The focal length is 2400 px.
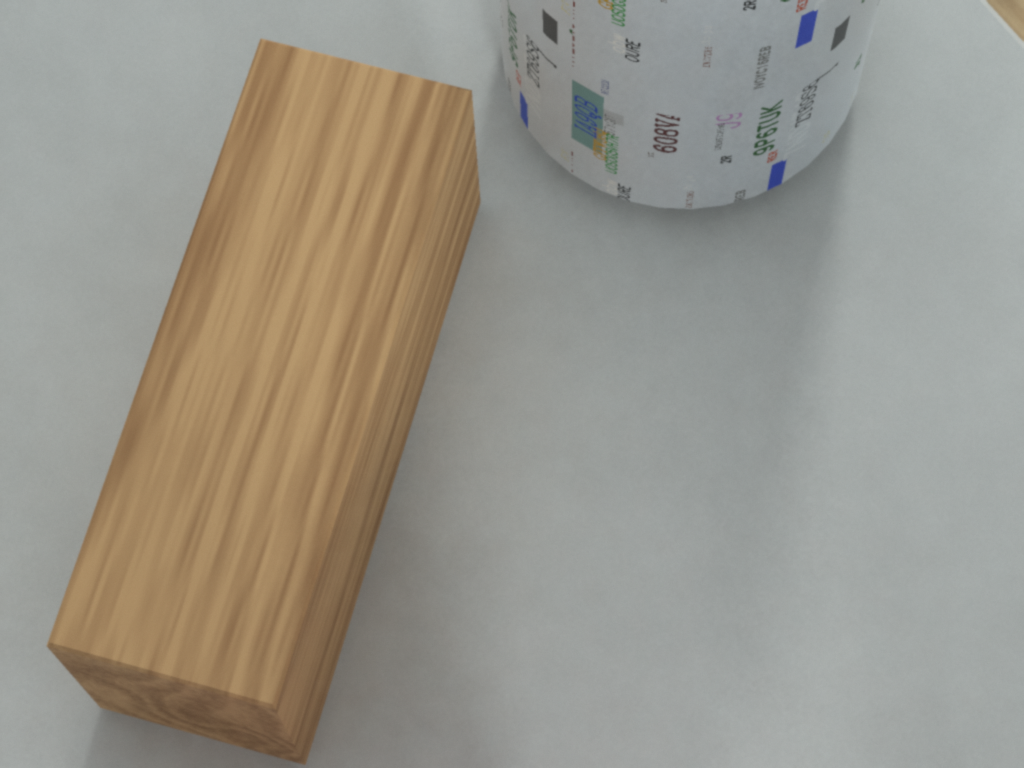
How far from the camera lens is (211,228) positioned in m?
0.445

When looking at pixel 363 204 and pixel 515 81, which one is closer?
pixel 363 204

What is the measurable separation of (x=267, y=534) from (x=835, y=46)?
139 mm

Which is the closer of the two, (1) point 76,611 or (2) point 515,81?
(1) point 76,611

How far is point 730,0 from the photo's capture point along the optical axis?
0.413m

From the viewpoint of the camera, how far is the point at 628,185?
0.490m

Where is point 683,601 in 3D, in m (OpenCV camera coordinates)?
(0.034, 0.043, 0.474)

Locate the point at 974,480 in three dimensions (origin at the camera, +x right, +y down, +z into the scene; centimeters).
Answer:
(9.3, 1.9, 48.2)

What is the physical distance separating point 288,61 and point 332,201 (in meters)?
0.030

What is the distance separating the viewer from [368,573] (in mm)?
478

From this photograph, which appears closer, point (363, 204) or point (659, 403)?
point (363, 204)

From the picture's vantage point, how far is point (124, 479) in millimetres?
429

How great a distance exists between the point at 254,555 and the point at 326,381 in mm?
35

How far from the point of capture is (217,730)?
0.455m

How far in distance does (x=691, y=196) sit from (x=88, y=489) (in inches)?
5.35

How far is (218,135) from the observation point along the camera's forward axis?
510 mm

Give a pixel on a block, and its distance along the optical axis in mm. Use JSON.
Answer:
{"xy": [275, 404], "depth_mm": 433}

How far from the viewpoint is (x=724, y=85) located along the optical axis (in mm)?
443
